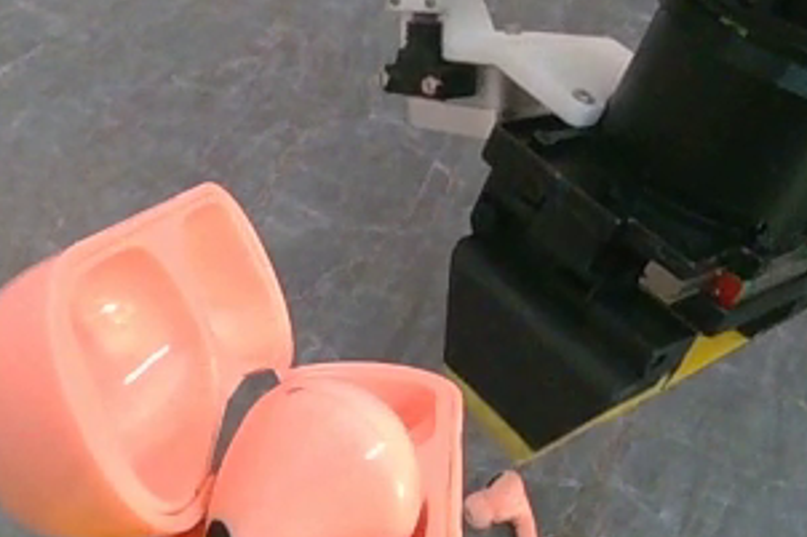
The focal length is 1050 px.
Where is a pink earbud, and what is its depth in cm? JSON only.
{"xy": [316, 487], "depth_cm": 7.3}
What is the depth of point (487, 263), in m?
0.275
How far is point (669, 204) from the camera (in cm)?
25.0
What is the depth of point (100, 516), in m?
0.068
